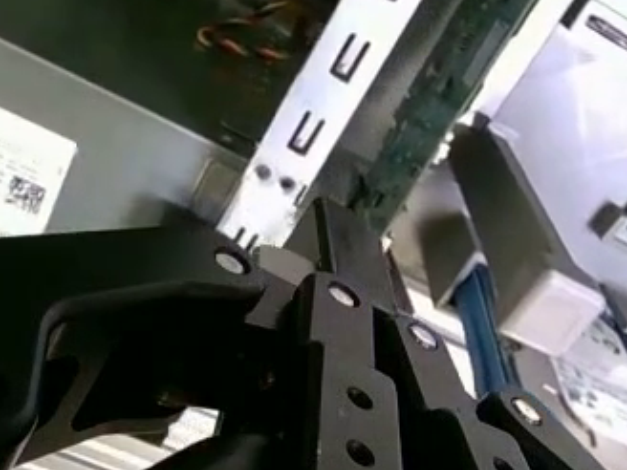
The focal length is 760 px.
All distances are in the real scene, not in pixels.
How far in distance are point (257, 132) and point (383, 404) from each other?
14.6cm

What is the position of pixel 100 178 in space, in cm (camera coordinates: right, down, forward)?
(-6.1, -1.6, 21.6)

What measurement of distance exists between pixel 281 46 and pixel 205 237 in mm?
175

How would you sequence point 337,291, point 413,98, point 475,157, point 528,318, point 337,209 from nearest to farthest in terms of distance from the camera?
1. point 337,291
2. point 337,209
3. point 528,318
4. point 413,98
5. point 475,157

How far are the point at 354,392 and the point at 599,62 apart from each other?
30.2 centimetres

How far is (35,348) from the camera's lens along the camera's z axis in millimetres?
76

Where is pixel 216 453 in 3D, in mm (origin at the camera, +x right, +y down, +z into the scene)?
(-11, 24, 81)

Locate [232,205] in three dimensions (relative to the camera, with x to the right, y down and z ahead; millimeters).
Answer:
(-22, -8, 203)

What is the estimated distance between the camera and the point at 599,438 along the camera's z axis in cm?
30.0

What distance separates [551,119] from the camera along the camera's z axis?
0.36 metres

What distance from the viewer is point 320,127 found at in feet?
0.63

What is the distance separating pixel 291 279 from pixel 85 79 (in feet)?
0.35

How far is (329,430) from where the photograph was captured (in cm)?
8.1

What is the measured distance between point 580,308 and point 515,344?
81 mm

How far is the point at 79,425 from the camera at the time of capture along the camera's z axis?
9.6cm

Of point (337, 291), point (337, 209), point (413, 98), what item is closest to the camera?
point (337, 291)

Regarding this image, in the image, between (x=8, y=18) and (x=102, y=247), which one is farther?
(x=8, y=18)

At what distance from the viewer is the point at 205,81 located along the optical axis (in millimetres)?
246

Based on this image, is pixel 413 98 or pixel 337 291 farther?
pixel 413 98

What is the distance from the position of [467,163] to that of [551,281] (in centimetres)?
13.3

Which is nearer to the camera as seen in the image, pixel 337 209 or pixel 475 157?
pixel 337 209

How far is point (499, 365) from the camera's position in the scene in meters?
0.31

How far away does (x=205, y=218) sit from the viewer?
22.1 centimetres
